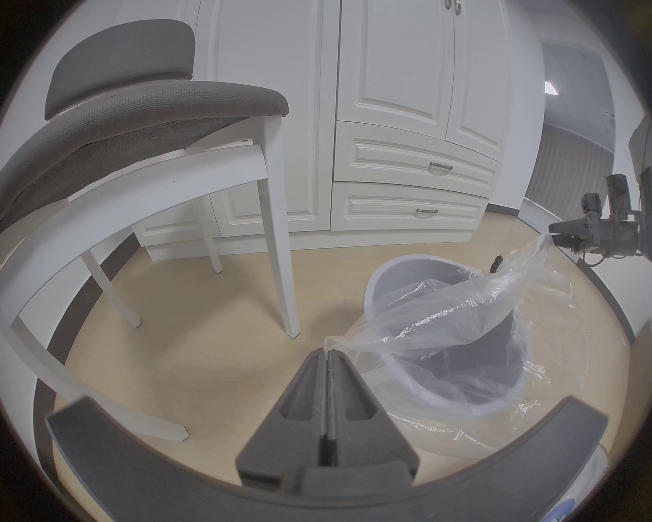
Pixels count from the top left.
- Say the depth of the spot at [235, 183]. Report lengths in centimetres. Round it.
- It's 15 cm away.
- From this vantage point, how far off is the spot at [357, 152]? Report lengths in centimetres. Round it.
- Looks like 48 cm.
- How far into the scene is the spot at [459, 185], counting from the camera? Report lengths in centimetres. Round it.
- Roughly 58 cm.
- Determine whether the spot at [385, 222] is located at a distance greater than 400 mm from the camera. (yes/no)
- yes
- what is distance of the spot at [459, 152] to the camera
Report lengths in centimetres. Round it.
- Approximately 49 cm.
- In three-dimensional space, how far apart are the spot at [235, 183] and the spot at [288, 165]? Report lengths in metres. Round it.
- roughly 0.39 m
